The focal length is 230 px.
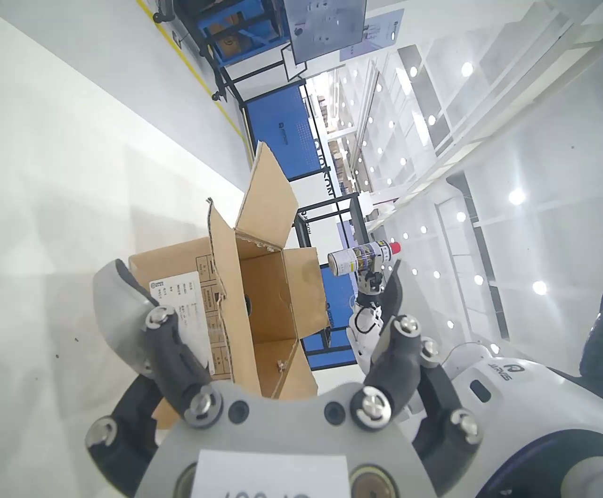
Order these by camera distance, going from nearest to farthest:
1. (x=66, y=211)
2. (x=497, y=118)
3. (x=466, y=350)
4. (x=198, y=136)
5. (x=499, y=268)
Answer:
1. (x=66, y=211)
2. (x=466, y=350)
3. (x=198, y=136)
4. (x=497, y=118)
5. (x=499, y=268)

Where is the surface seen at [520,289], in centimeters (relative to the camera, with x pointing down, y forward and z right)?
(65.7, 383.4, 423.0)

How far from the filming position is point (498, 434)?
0.336 m

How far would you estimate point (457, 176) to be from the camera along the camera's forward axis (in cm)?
456.8

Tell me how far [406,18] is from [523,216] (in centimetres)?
355.4

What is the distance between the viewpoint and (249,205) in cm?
29.9

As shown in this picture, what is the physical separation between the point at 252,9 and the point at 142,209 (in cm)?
309.1

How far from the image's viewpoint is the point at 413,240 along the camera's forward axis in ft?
19.439

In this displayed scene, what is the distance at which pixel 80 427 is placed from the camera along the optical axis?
0.195 m

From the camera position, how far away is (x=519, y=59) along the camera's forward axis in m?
2.681

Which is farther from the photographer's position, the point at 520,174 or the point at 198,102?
the point at 520,174

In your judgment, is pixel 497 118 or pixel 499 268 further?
pixel 499 268

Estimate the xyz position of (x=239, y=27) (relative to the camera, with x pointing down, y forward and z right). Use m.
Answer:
(-2.410, 2.260, -0.524)

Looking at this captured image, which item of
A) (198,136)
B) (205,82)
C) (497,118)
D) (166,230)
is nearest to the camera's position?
(166,230)

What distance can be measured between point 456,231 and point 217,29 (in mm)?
5444

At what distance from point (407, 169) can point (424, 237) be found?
1730 millimetres

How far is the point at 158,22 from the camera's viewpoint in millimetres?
1668

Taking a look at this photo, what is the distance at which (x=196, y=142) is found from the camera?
1.931 meters

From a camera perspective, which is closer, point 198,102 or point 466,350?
point 466,350

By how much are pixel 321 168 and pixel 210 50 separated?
203.0cm

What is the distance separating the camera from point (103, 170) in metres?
0.290

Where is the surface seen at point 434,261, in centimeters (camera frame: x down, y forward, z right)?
(21.7, 541.9, 356.8)

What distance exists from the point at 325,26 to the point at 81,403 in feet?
10.511
